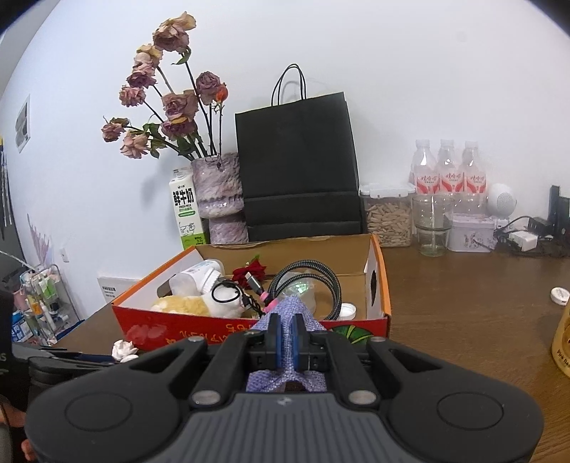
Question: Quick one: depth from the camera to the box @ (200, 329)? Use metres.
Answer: About 0.252m.

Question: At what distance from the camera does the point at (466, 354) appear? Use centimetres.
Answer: Maybe 22.1cm.

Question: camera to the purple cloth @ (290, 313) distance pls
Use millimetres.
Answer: About 130mm from the camera.

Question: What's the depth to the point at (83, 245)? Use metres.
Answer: Its depth is about 1.084m.

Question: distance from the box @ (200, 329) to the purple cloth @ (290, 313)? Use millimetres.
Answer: Just about 158mm.

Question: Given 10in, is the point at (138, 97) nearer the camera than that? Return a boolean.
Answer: False

